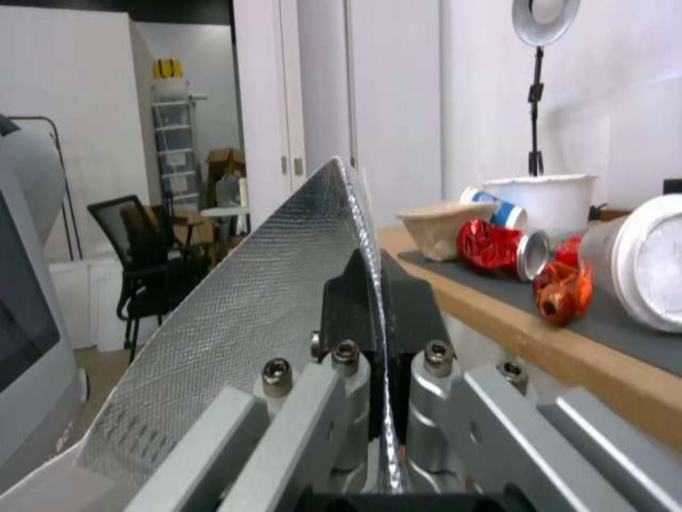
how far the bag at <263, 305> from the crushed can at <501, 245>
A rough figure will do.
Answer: approx 0.4m
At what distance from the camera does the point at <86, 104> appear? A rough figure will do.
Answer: Maybe 3.1m.
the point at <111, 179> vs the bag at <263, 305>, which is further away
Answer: the point at <111, 179>
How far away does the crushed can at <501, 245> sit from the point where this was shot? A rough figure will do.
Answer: I'd say 0.5m.
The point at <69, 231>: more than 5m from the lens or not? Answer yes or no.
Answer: no
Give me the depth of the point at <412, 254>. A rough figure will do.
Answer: Looks like 0.7m.
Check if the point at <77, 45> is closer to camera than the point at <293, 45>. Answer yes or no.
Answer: no
